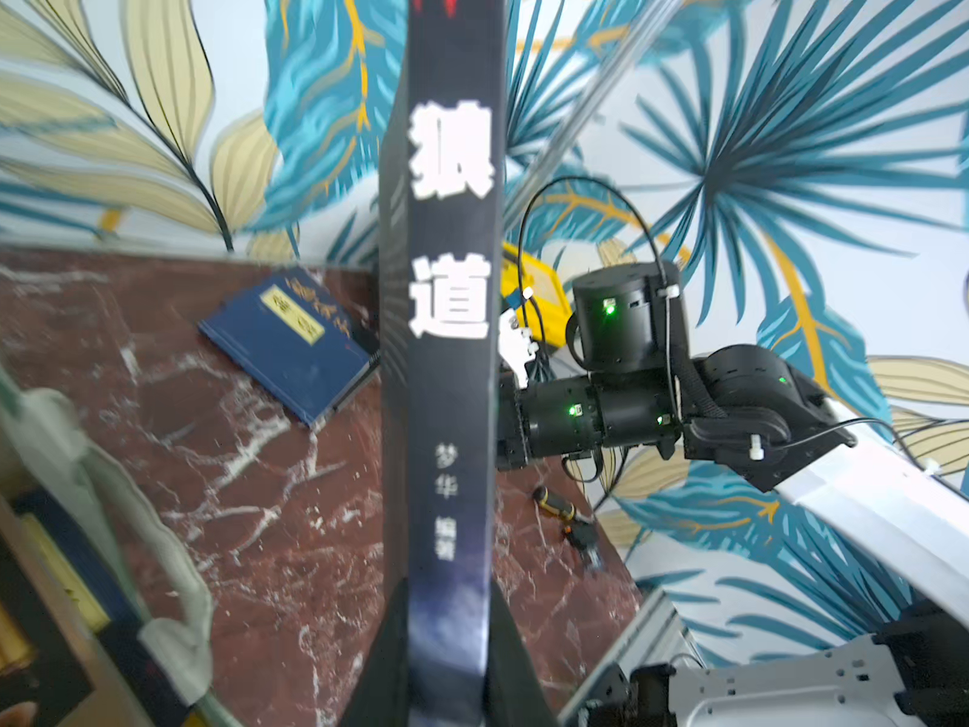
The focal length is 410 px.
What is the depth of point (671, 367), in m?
0.28
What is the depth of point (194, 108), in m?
0.48
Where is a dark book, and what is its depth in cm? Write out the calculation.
Position in the image: (291, 337)
Edge pixels: (242, 292), (354, 391)
Size in the image = √((354 − 242)² + (391 − 292)²) = 149 px
Actual size ≈ 19.9 cm
Distance = focal length × actual size / size in the image = 410 × 19.9 / 149 = 54.8 cm
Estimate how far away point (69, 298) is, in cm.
46.1
